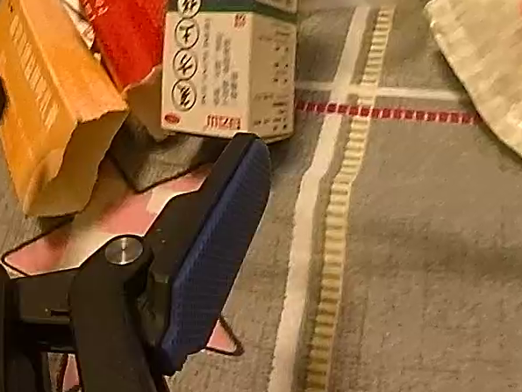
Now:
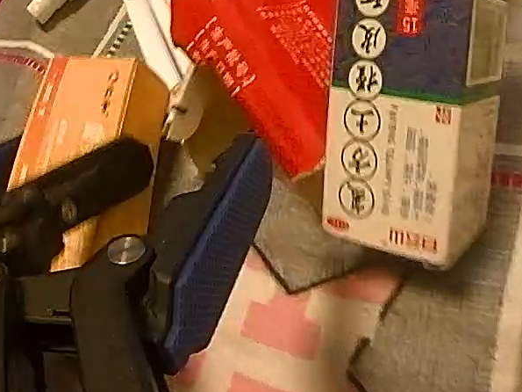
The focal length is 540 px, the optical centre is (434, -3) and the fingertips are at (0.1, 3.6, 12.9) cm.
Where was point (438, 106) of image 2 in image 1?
[236, 14]
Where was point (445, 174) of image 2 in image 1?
[243, 65]
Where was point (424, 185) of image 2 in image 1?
[229, 76]
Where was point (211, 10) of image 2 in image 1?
out of view
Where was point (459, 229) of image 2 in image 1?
[260, 118]
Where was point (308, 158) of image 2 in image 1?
[138, 70]
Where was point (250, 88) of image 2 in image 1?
[103, 16]
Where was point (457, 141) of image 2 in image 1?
[251, 40]
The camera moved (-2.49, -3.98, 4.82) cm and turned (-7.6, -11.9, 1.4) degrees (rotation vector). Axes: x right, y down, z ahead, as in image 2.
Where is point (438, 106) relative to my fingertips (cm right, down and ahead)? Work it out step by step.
Match in image 1: (236, 14)
Lens distortion: small
With the camera's turn undone = (236, 14) rotated by (7.6, 11.9, -1.4) degrees = (355, -54)
Shift in y = -54 - 106 = -160 px
Pixels from centre = -54 - (-3) = -51 px
Depth = (focal length · move down - pixels from centre · move ahead) / shift = (540 · (-3.98) - (-51) · 4.82) / (-160) = (-2149.2 - (-245.82)) / (-160) = -1903.38 / (-160) = 11.9 cm
Right of the camera = (x - centre x) · depth / focal length = (438 - 434) · 11.9 / 540 = 0.1 cm
Down from the camera = (y - centre y) · depth / focal length = (106 - (-3)) · 11.9 / 540 = 2.4 cm
From the fingertips = (right, down, depth) - fingertips = (0.1, 2.4, 11.9) - (0.1, 3.6, 12.9) = (0.0, -1.2, -1.0) cm
Between the fingers? maybe
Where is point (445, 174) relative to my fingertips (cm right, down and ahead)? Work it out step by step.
Match in image 1: (243, 65)
Lens distortion: small
With the camera's turn undone = (243, 65) rotated by (7.6, 11.9, -1.4) degrees = (364, -6)
Shift in y = -6 - 174 = -180 px
Pixels from centre = -6 - (-3) = -3 px
Depth = (focal length · move down - pixels from centre · move ahead) / shift = (540 · (-3.98) - (-3) · 4.82) / (-180) = (-2149.2 - (-14.46)) / (-180) = -2134.74 / (-180) = 11.9 cm
Right of the camera ≈ 0.2 cm
Down from the camera ≈ 4.1 cm
From the fingertips = (right, down, depth) - fingertips = (0.2, 4.1, 11.9) - (0.1, 3.6, 12.9) = (0.1, 0.5, -1.0) cm
Between the fingers? yes
